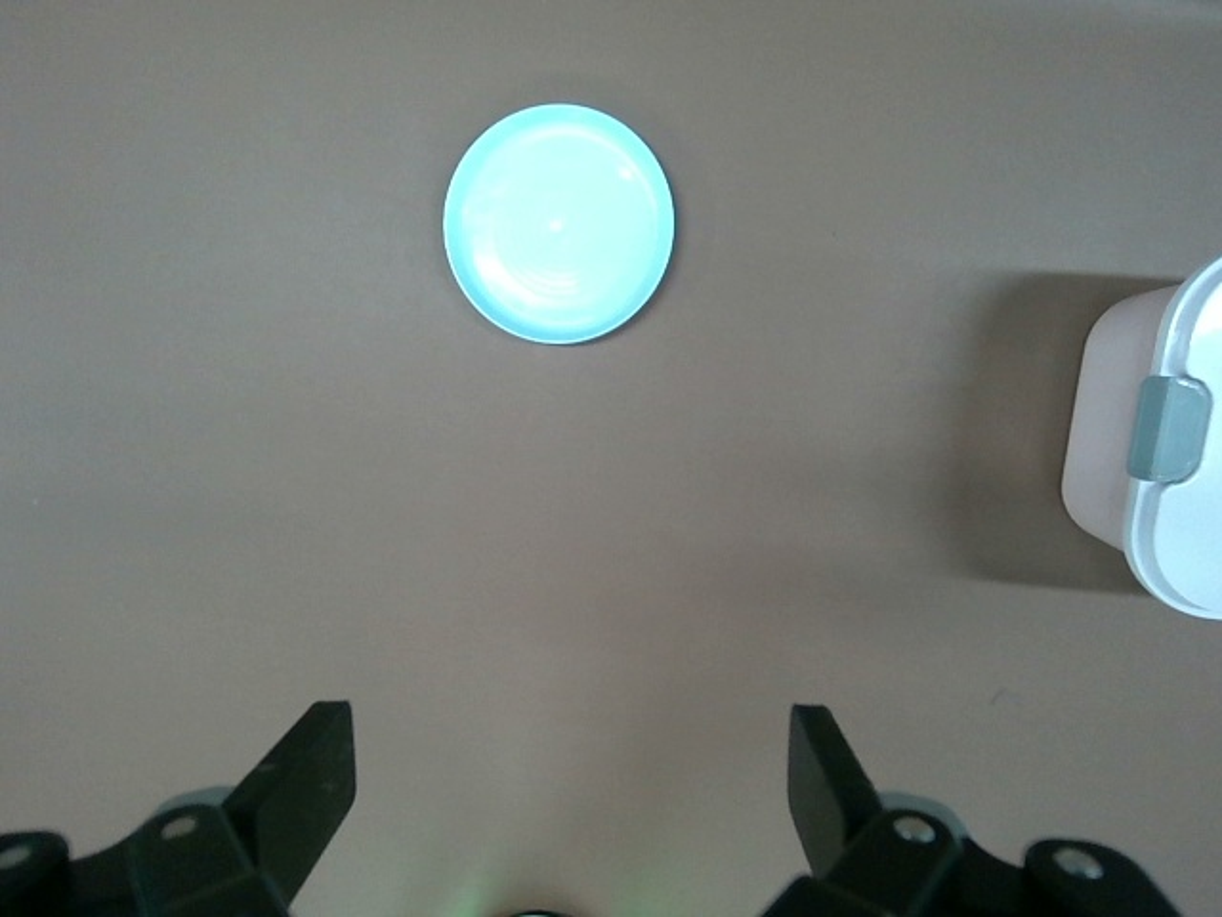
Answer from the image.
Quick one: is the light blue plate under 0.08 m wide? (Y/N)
N
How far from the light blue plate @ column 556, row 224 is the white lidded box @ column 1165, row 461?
about 0.456 m
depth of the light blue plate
about 0.597 m
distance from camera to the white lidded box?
about 0.453 m
